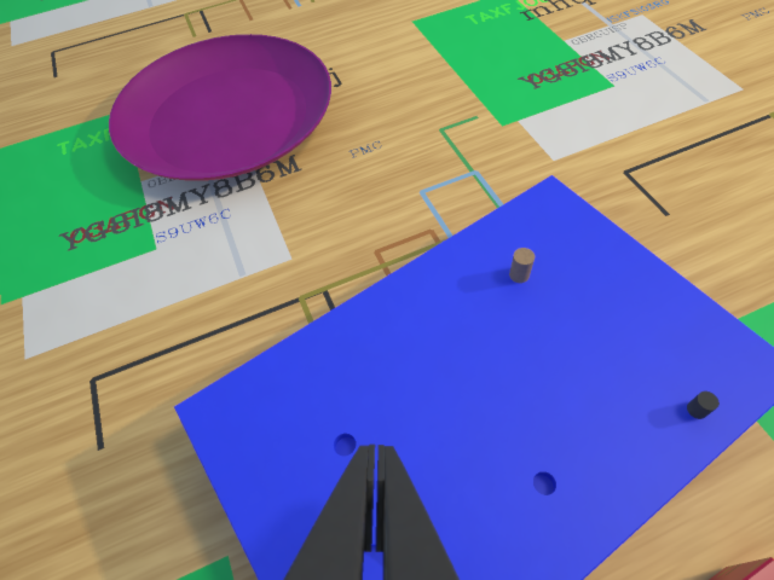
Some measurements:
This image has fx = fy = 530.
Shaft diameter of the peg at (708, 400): 0.7 cm
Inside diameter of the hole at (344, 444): 0.8 cm
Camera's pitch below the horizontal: 57°
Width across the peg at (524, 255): 0.8 cm
